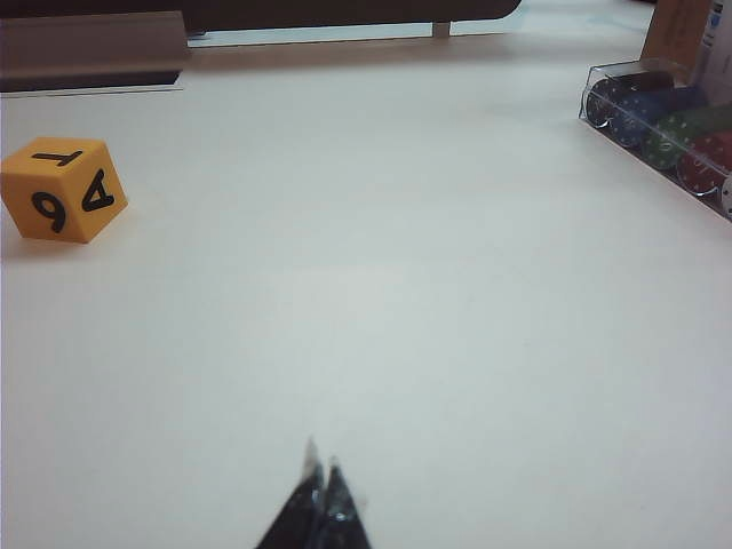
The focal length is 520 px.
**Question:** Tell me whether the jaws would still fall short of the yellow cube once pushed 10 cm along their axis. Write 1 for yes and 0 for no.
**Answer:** 1

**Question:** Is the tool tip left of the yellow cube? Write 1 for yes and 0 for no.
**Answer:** 0

